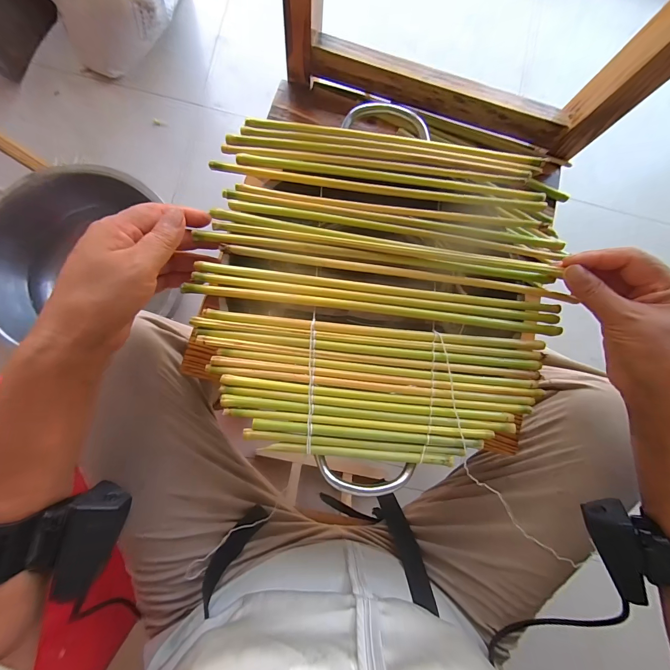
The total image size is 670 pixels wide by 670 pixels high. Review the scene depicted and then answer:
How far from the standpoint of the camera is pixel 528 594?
32.8 cm

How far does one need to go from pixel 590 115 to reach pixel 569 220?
0.965 m

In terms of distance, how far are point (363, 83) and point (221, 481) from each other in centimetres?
46.5

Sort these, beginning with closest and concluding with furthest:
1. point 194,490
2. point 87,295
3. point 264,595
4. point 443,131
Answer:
point 87,295 → point 264,595 → point 194,490 → point 443,131

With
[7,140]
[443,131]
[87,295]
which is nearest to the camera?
[87,295]

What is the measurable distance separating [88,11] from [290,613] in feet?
3.710

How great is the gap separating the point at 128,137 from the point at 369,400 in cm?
91.7

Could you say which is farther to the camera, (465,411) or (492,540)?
(492,540)

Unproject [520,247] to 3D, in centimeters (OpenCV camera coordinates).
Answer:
(17.0, -8.0, 29.8)

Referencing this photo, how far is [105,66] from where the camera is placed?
806mm

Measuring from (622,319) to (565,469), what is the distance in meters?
0.157

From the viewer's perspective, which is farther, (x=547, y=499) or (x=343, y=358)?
(x=547, y=499)

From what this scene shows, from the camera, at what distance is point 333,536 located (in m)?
0.371

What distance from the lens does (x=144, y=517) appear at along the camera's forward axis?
291 millimetres

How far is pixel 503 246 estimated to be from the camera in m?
0.307

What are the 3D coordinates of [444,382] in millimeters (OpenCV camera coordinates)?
(93, 40, 274)

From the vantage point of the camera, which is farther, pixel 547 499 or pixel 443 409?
pixel 547 499

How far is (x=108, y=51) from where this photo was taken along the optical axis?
77.4 cm

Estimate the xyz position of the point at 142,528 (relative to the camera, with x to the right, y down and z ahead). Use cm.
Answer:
(-17.3, 17.4, 29.2)

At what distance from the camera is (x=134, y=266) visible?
21.8 centimetres

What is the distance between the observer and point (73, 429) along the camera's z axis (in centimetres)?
22.4

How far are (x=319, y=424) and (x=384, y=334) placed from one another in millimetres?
94

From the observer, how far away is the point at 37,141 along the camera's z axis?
0.790m
